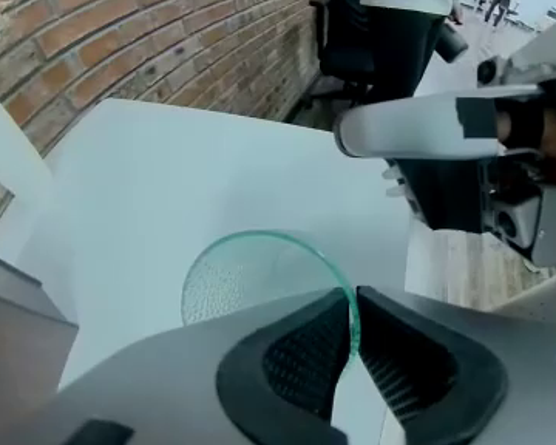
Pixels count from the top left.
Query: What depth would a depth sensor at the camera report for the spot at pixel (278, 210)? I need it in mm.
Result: Approx. 227 mm.
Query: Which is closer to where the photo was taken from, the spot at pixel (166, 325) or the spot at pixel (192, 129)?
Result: The spot at pixel (166, 325).
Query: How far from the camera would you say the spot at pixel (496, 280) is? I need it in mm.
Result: Approx. 835 mm.
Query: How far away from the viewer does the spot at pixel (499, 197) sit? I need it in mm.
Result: Approx. 90 mm.
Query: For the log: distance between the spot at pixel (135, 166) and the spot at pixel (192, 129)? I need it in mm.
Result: Approx. 89 mm.
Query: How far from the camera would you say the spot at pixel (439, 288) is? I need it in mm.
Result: Approx. 904 mm.
